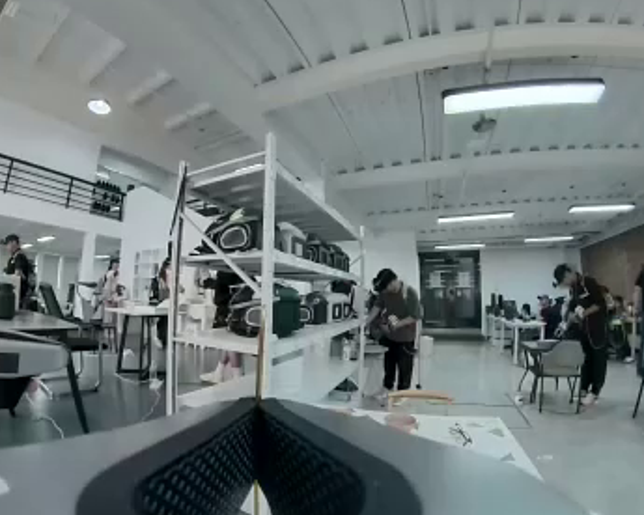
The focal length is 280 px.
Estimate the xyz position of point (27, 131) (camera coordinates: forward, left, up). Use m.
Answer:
(3.628, 6.010, 2.780)

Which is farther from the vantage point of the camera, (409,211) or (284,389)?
(409,211)

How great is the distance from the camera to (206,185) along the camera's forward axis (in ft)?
4.69

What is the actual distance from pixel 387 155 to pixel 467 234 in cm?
292.5

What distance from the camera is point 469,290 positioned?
550.3cm

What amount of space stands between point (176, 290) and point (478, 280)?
568.5 cm

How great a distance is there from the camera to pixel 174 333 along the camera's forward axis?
1.27 metres

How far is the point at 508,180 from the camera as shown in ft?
12.37

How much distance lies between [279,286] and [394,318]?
190.3 centimetres

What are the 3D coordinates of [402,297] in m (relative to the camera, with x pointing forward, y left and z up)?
(2.987, -0.856, -0.420)

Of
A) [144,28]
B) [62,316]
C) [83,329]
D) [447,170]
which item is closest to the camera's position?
[144,28]

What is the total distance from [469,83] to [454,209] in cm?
332.5

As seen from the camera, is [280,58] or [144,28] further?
[280,58]

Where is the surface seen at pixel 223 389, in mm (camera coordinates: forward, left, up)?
(1531, 577, -806)

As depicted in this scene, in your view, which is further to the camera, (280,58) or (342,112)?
(342,112)

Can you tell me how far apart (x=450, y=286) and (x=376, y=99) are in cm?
439.0

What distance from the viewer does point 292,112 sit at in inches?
94.92

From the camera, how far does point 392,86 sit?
6.942 feet

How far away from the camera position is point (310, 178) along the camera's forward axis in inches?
131.41

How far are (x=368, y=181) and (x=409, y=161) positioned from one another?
0.58m

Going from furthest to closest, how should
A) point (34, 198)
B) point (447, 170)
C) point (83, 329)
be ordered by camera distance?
point (34, 198), point (447, 170), point (83, 329)

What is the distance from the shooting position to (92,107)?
4349mm

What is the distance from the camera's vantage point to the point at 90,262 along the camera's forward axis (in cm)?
536.1
